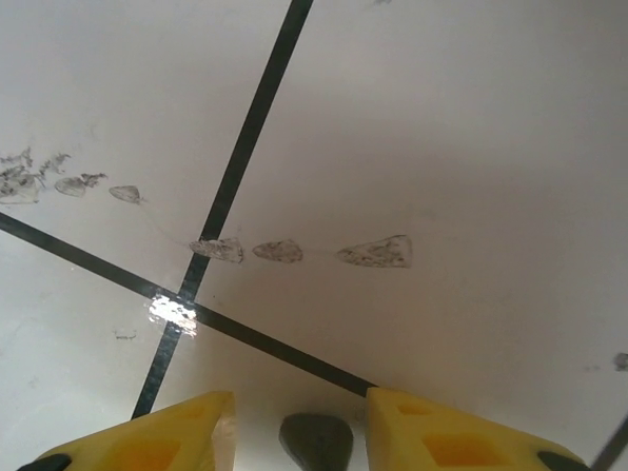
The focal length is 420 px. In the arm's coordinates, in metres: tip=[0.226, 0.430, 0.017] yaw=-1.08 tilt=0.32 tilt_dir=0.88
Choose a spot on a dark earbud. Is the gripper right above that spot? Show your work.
Dark earbud: at (317, 448)
Spot straight below the gripper: (301, 403)
Gap right in the image ≈ 0.004 m
Gap up in the image ≈ -0.008 m
Image right, in the arm's axes = (cos(yaw), sin(yaw)) = (cos(-1.08), sin(-1.08)) = (0.471, -0.882)
Image up, in the arm's axes = (-sin(yaw), cos(yaw)) = (0.882, 0.471)
Move = gap right × image right + gap up × image up = 0.004 × (0.471, -0.882) + (-0.008) × (0.882, 0.471) = (-0.005, -0.007) m
New position = tip + move = (0.226, 0.430) + (-0.005, -0.007) = (0.221, 0.423) m
Length of the move = √((-0.005)² + (-0.007)²) = 0.009 m
Lined up (within 0.02 m)? 0.009 < 0.02, so yes
